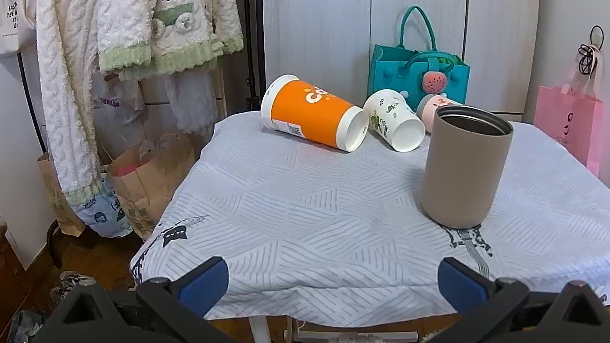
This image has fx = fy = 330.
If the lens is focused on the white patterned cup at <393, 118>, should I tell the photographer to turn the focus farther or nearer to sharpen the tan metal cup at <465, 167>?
Nearer.
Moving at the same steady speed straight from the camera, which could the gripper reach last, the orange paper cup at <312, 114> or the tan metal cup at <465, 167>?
The orange paper cup.
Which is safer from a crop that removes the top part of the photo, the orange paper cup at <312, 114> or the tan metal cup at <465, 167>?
The tan metal cup.
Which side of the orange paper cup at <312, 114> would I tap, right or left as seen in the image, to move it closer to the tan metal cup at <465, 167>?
Left.
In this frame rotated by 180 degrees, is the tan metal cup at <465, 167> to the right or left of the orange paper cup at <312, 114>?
Left.
